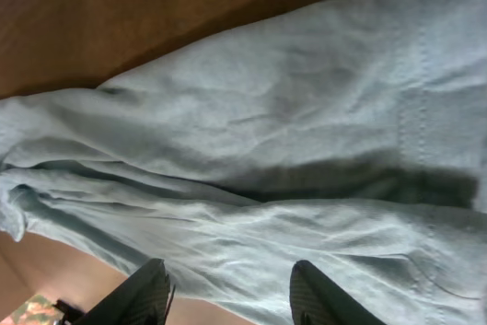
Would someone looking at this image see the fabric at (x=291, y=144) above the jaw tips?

Yes

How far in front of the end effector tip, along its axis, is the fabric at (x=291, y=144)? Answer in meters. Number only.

0.059

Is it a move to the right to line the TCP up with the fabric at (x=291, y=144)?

Yes

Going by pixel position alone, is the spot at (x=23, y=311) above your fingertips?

No

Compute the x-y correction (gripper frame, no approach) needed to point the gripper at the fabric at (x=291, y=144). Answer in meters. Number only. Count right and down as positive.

0.029, -0.022

